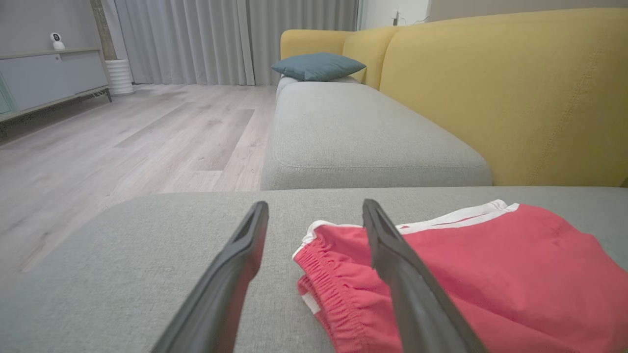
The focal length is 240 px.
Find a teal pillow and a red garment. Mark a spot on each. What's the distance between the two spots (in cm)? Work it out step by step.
Teal pillow: pixel (321, 66), depth ≈ 147.3 cm
Red garment: pixel (531, 278), depth ≈ 18.0 cm
Difference across the image ≈ 82.5 cm
Depth difference = 147.3 - 18.0 = 129.3 cm
Total distance = √(difference across the image² + depth difference²) = √(82.5² + 129.3²) = 153.4 cm
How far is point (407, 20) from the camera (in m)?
1.715
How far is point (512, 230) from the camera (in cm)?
25.7
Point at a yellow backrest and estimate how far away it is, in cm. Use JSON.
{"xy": [513, 77], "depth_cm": 55.7}
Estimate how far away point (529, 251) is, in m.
0.226
